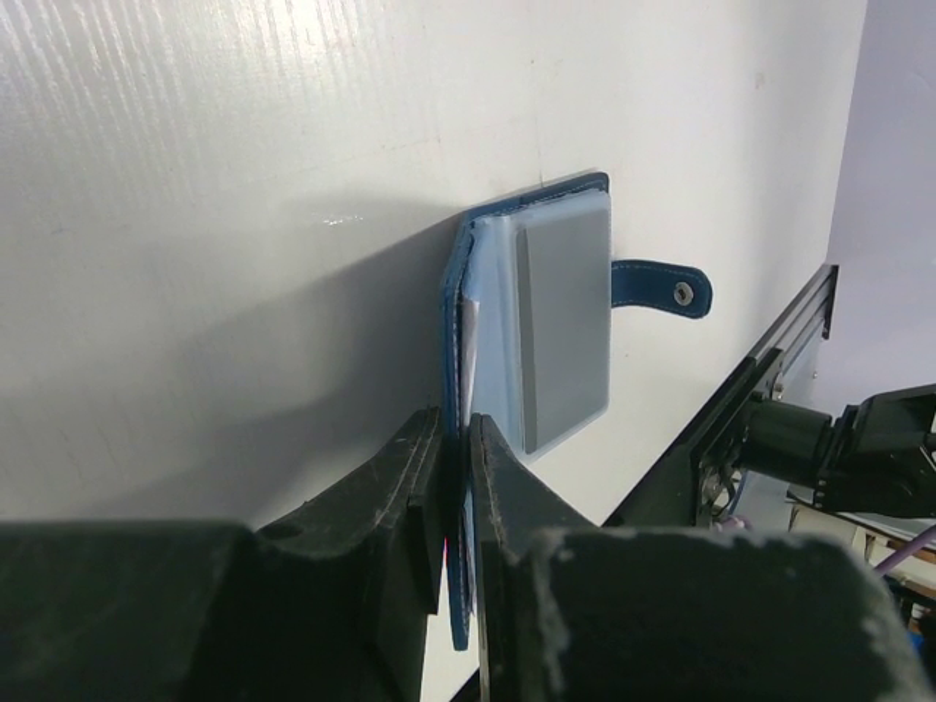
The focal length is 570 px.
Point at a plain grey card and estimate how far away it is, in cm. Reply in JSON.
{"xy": [563, 252], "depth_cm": 19.1}
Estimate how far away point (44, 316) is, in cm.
10.4
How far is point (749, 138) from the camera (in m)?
0.355
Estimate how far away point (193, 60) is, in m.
0.112
